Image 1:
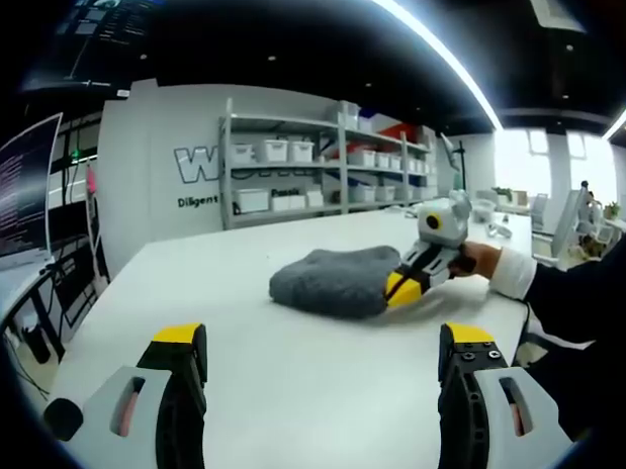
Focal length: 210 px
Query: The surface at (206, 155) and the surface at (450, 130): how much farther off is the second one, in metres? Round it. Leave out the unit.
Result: 2.2
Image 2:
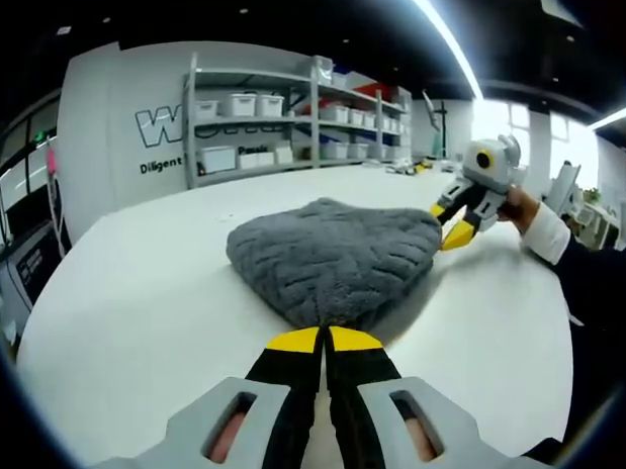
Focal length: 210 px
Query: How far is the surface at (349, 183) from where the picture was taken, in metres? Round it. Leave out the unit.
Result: 0.8
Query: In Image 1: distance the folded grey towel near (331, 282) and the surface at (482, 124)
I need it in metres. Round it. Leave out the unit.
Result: 6.2
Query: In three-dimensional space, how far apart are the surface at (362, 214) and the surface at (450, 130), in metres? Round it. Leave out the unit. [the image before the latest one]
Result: 5.4
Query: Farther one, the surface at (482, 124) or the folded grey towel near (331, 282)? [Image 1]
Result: surface at (482, 124)
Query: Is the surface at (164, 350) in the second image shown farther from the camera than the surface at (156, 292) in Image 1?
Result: No
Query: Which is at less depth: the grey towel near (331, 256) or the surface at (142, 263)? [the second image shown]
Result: grey towel near (331, 256)
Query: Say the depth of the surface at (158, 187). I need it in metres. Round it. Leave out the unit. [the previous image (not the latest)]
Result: 2.1
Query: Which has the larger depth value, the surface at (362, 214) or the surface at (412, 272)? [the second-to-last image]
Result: surface at (362, 214)
